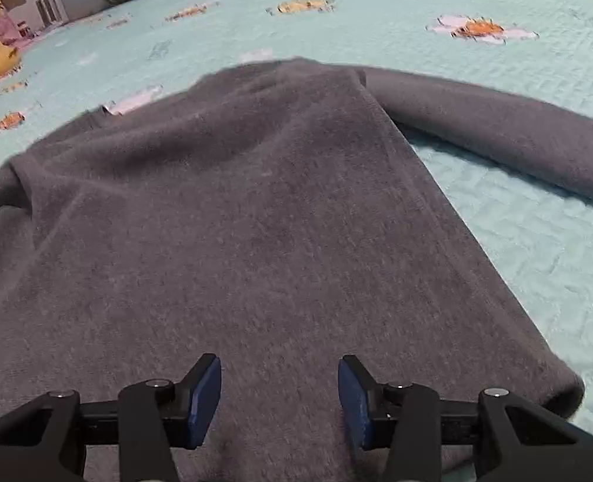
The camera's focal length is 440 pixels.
<question>What is the distance between the camera and the surface at [544, 11]? A rough figure will do. Answer in a sentence.</question>
<answer>That's 56 cm.</answer>
<question>Which is farther out, the surface at [100, 14] or the surface at [444, 263]? Tell me briefly.</question>
<answer>Looks like the surface at [100, 14].</answer>
<question>Please tell me whether the surface at [360, 295] or the surface at [295, 25] is farther from the camera. Answer in a sentence.</question>
<answer>It's the surface at [295, 25].</answer>
<question>How far away from the viewer does the surface at [33, 281] sit? A rough figure will do. Tell me briefly.</question>
<answer>Approximately 28 cm.</answer>
<question>Camera-to-surface at [403, 238] range? A rough figure will do. Tell me briefly.</question>
<answer>Around 24 cm.</answer>
